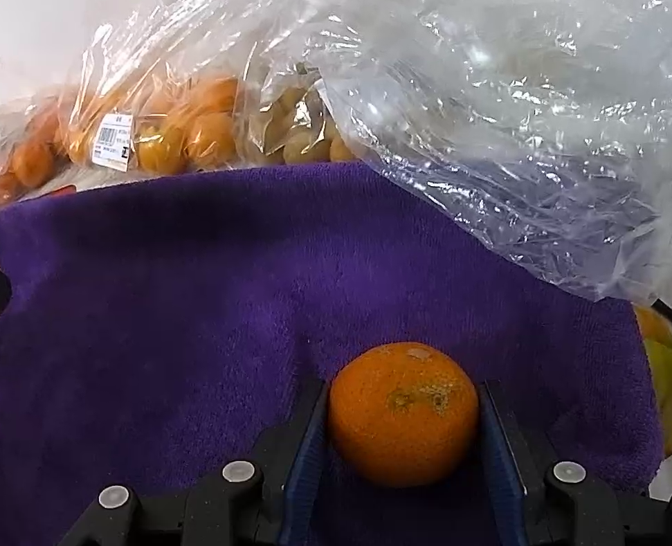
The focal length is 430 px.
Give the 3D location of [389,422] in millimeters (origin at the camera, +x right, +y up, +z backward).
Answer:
(12, -35, -96)

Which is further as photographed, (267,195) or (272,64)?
(272,64)

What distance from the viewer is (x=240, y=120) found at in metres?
0.232

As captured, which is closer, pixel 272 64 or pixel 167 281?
pixel 167 281

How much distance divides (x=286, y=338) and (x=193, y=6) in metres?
0.237

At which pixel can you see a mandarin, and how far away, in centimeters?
[404,421], 9.5 centimeters

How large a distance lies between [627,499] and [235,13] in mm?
299

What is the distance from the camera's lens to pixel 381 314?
0.148 metres

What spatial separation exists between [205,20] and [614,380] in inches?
11.62

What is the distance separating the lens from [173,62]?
0.252 meters

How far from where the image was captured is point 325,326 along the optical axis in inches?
5.99

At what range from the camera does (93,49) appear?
0.877 ft

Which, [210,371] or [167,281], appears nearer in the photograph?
[210,371]

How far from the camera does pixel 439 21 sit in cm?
15.6

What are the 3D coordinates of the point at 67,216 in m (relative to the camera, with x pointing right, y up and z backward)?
(-0.150, 0.031, -0.201)

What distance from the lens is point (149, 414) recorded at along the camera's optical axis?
145 millimetres

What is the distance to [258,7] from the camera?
22.6 cm

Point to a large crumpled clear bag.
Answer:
(500,55)

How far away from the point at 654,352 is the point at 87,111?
386 mm
